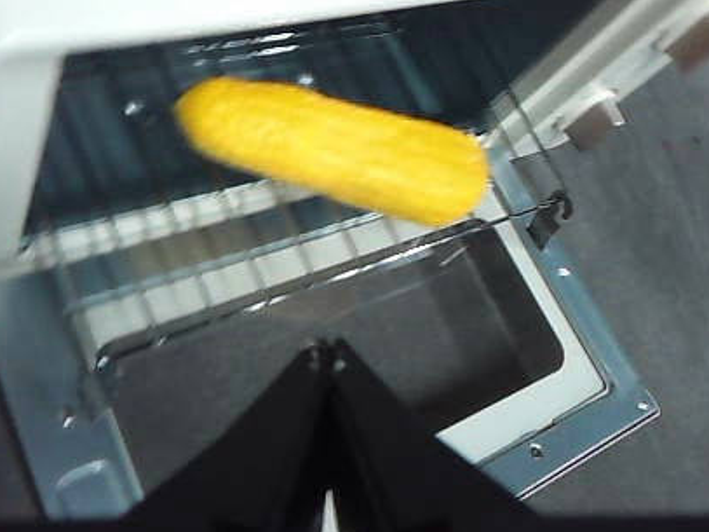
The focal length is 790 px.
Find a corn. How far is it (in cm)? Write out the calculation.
Location: (331, 152)
Edge pixels: (174, 106), (487, 189)
Apparent span = √((487 - 174)² + (189 - 106)²) = 324 px
Actual span ≈ 12.7 cm
Depth = focal length · actual span / apparent span = 790 · 12.7 / 324 = 31.0 cm
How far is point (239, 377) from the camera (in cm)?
37.3
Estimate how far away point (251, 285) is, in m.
0.384
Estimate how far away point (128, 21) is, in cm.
18.0
